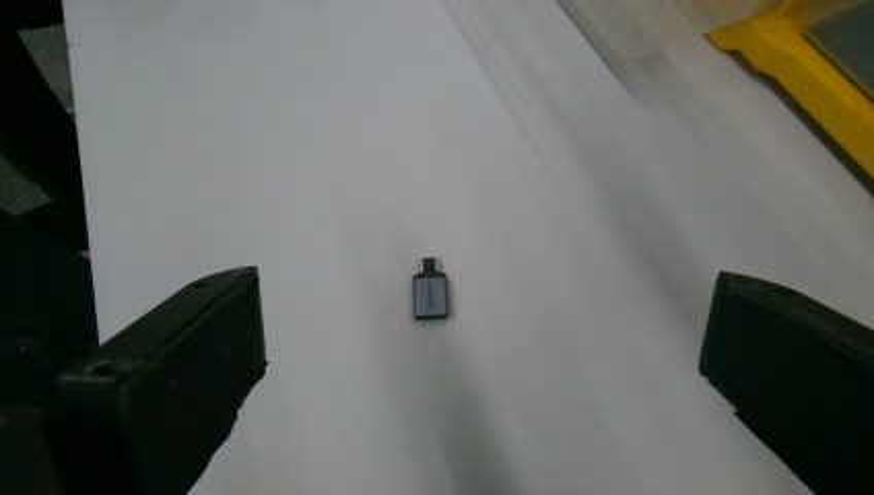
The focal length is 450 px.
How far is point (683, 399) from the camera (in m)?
0.173
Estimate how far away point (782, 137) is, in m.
0.222
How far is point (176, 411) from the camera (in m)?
0.063
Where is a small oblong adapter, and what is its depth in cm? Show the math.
Position in the image: (429, 291)
Opposite edges: (430, 258), (430, 318)
Size in pixels = 318 - 258 = 60 px
True size: about 2.6 cm
Depth = focal length * true size / size in pixels = 450 * 2.6 / 60 = 19.5 cm
